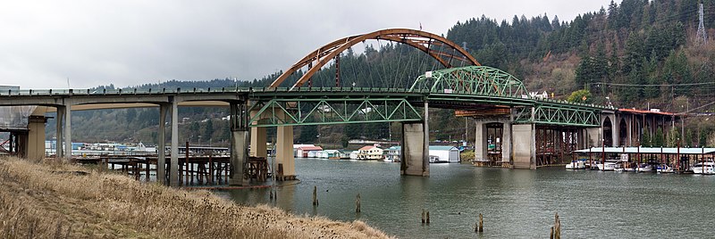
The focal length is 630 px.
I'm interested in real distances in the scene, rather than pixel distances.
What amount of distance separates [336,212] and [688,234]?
25268 mm

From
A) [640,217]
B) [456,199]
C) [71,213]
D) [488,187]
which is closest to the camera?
[71,213]

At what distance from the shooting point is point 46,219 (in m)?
17.3

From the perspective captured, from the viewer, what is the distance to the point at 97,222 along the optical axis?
19.5 meters

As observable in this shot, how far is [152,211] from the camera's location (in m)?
22.6

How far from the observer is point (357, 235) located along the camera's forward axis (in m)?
33.1

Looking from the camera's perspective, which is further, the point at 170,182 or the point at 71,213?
the point at 170,182

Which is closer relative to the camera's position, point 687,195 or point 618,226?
point 618,226

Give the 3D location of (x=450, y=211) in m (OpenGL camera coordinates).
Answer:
(7.65, -7.65, -52.34)

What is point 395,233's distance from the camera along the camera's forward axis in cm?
4059

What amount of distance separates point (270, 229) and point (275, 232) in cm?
117

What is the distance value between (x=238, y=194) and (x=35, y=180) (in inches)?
1550

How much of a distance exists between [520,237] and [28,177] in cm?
2800

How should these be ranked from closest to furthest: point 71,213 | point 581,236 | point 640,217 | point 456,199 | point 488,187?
1. point 71,213
2. point 581,236
3. point 640,217
4. point 456,199
5. point 488,187

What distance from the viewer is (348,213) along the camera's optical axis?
50.7 metres

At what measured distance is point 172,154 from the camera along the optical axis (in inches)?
2778

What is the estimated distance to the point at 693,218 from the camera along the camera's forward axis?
4878 centimetres

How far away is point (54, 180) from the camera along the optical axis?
90.2 ft

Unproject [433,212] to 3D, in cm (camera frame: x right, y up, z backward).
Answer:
(622, -760, -5153)

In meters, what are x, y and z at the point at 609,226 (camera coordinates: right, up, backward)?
(17.98, -7.63, -45.25)

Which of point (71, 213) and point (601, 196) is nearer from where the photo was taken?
point (71, 213)

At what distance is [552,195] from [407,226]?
28.1m

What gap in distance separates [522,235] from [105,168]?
35.5 m
